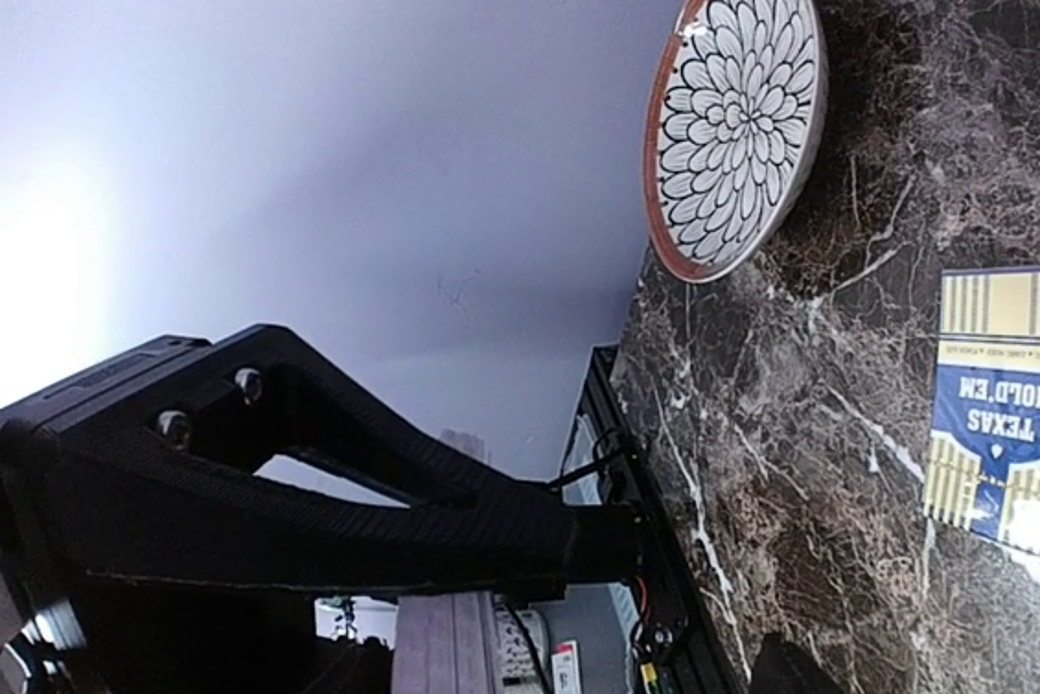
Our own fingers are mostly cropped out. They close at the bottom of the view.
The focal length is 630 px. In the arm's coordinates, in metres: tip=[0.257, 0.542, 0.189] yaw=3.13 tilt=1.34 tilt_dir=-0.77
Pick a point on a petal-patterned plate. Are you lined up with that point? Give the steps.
Petal-patterned plate: at (737, 113)
Where the gripper would land if lowered vertically: (572, 678)
Error right in the image ≈ -0.160 m (as if seen from straight overhead; perspective puts the point's pixel right of the landing spot)
Error up in the image ≈ 0.272 m
Image right, in the arm's axes = (cos(yaw), sin(yaw)) = (cos(3.13), sin(3.13)) = (-1.000, 0.012)
Image up, in the arm's axes = (-sin(yaw), cos(yaw)) = (-0.012, -1.000)
Move = error right · image right + error up · image up = -0.160 · (-1.000, 0.012) + 0.272 · (-0.012, -1.000) = (0.157, -0.274) m
New position = tip + move = (0.257, 0.542) + (0.157, -0.274) = (0.414, 0.268) m
Distance to move = √(0.157² + (-0.274)²) = 0.316 m
Lined up (within 0.02 m)? 0.316 ≥ 0.02, so no
